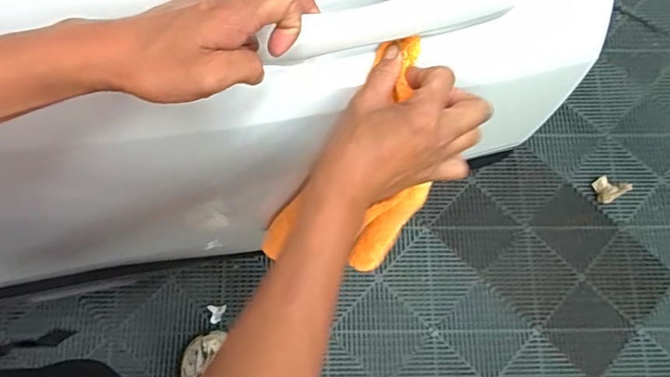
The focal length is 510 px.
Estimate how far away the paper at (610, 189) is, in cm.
154.5
